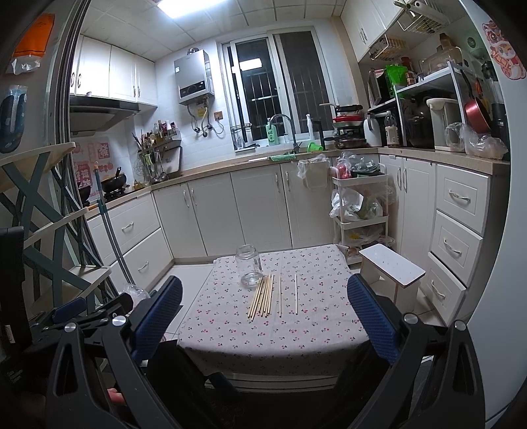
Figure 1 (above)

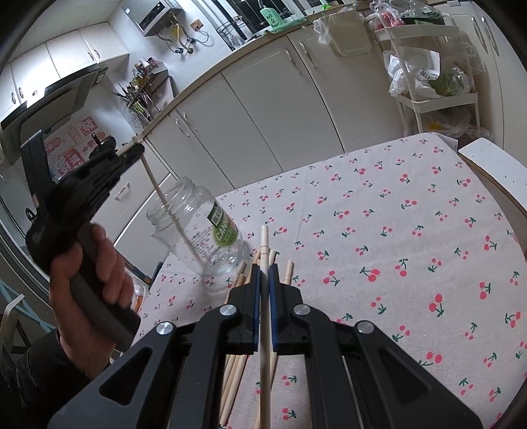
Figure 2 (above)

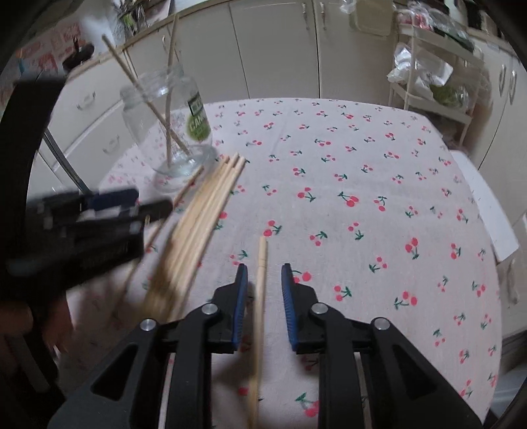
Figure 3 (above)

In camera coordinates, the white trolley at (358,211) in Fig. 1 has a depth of 1.17 meters.
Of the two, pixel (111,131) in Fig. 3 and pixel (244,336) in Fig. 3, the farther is pixel (111,131) in Fig. 3.
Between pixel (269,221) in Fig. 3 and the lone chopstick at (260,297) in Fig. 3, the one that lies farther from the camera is pixel (269,221) in Fig. 3.
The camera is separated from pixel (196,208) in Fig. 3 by 0.18 meters.
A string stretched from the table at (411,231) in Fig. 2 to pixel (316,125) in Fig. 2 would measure 0.88 meters.
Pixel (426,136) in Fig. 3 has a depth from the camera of 0.19 meters.
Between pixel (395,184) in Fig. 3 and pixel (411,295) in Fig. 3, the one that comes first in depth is pixel (411,295) in Fig. 3.
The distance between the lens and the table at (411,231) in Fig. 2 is 0.15 meters.
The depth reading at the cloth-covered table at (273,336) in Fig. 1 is 0.44 meters.
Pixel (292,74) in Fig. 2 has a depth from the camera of 0.72 meters.
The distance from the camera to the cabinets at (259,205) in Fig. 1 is 1.49 meters.
